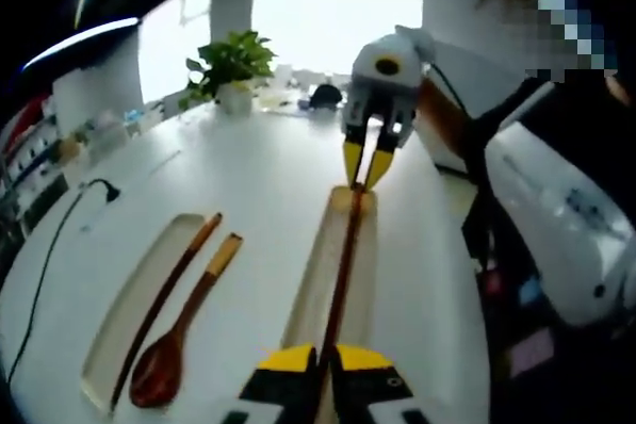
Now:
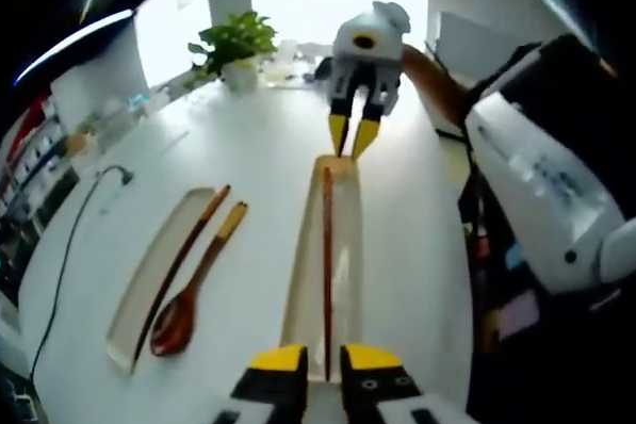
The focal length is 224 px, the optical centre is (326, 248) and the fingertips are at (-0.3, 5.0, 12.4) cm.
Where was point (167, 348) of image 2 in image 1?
[149, 400]
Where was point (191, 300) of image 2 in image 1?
[177, 346]
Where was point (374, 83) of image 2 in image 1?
[390, 111]
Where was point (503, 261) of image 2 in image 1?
[516, 297]
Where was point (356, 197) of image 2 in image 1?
[370, 232]
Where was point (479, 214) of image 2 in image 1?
[490, 249]
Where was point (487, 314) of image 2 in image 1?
[501, 352]
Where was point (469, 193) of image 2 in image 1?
[475, 226]
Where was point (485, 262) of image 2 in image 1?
[495, 299]
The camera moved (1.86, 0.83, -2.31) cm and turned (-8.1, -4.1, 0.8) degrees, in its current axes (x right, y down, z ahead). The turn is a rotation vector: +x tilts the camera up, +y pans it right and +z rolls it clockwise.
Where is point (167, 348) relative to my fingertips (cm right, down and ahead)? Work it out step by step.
Same point in image 1: (149, 400)
Lens distortion: too large to triangulate
Depth by eye ≈ 13.5 cm
Right of the camera ≈ -13.1 cm
Down from the camera ≈ 8.2 cm
From the fingertips = (right, down, depth) − fingertips = (-13.1, 8.2, 13.5) − (-0.3, 5.0, 12.4) = (-12.8, 3.2, 1.1) cm
If I closed now, would that point be between the fingertips? no
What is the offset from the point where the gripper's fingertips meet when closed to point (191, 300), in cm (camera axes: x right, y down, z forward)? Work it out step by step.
Same point in image 1: (177, 346)
Lens distortion: too large to triangulate
Depth by eye ≈ 17.2 cm
Right of the camera ≈ -12.2 cm
Down from the camera ≈ 4.7 cm
From the fingertips = (right, down, depth) − fingertips = (-12.2, 4.7, 17.2) − (-0.3, 5.0, 12.4) = (-11.9, -0.3, 4.8) cm
If I closed now, would that point be between the fingertips? no
